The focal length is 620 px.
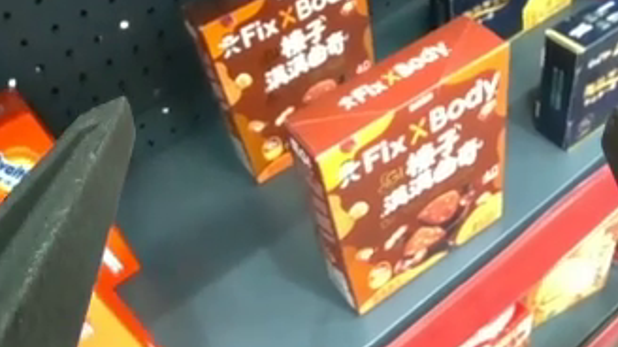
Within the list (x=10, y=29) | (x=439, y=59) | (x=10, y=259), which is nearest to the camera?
(x=10, y=259)

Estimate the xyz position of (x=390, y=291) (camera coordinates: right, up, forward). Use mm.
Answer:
(62, -88, 464)

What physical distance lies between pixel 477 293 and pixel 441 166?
0.405ft

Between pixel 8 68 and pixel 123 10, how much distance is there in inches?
3.98

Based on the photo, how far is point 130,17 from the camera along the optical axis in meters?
0.519

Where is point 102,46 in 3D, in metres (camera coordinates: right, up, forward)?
(-0.174, 0.108, 0.519)

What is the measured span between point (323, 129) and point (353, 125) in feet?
0.055

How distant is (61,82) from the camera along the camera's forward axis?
20.27 inches

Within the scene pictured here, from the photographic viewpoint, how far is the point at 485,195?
457 millimetres

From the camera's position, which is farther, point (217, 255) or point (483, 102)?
point (217, 255)

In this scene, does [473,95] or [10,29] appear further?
[10,29]

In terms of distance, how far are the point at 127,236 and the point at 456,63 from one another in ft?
1.085

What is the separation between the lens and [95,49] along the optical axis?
0.517 metres

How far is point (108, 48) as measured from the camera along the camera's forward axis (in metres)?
0.523

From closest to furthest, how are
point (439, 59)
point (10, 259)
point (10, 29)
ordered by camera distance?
1. point (10, 259)
2. point (439, 59)
3. point (10, 29)

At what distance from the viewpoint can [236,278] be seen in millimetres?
500

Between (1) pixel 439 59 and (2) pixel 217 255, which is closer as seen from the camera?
(1) pixel 439 59

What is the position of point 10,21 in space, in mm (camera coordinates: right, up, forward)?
(-226, 115, 465)

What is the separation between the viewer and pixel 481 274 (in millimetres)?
460

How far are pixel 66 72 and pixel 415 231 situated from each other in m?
0.314

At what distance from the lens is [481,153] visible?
0.416 m

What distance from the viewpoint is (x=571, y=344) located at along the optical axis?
2.865 feet

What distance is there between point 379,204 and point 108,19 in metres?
0.285
